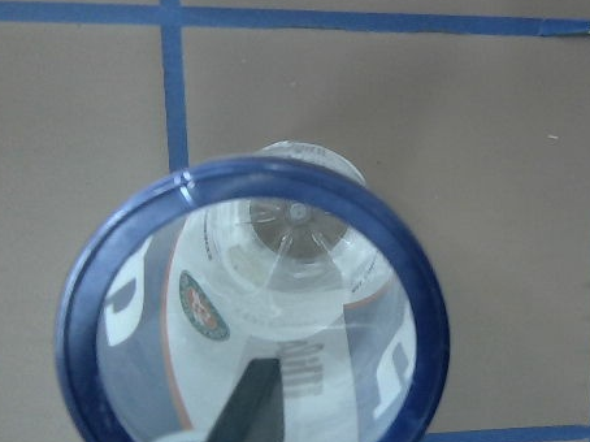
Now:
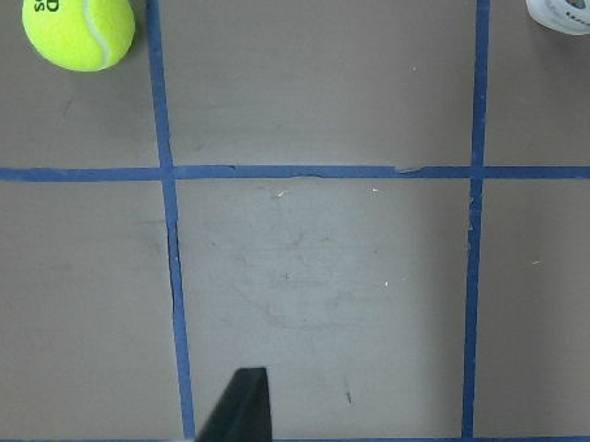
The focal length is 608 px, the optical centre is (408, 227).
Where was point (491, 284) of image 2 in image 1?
out of view
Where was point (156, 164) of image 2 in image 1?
out of view
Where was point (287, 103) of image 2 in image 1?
out of view
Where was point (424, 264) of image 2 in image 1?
out of view
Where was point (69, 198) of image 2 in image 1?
out of view
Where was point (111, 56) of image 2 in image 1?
out of view
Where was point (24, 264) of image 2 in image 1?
out of view
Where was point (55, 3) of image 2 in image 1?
out of view
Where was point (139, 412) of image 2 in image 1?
out of view
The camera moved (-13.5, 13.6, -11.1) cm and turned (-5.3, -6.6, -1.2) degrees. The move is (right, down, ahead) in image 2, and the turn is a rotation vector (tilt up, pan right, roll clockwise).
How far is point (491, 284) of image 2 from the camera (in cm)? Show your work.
Match in image 1: out of view, so can't triangulate
Estimated depth ≈ 49.7 cm
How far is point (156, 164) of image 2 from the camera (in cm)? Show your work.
Match in image 1: out of view, so can't triangulate
Estimated depth ≈ 46.7 cm
